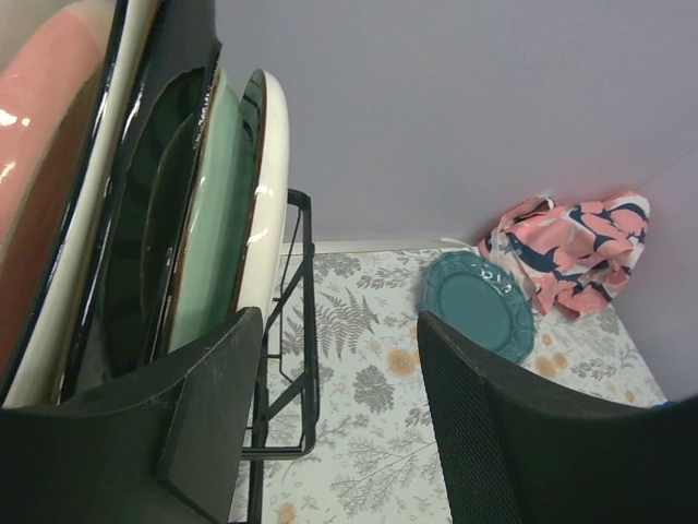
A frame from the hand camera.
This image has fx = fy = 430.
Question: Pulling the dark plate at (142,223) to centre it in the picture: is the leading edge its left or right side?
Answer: right

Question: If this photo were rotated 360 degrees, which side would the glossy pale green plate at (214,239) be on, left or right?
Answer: left

